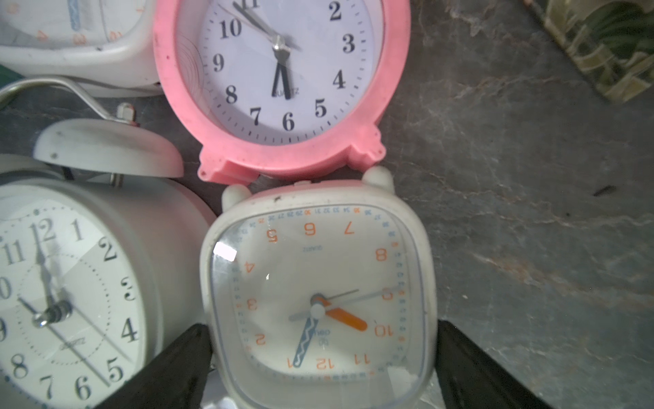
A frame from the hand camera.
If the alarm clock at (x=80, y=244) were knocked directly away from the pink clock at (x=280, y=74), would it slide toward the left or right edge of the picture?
left

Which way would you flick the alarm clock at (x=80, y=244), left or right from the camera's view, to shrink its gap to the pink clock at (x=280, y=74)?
right

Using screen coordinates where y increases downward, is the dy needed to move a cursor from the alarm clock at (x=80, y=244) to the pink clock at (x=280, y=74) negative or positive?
negative

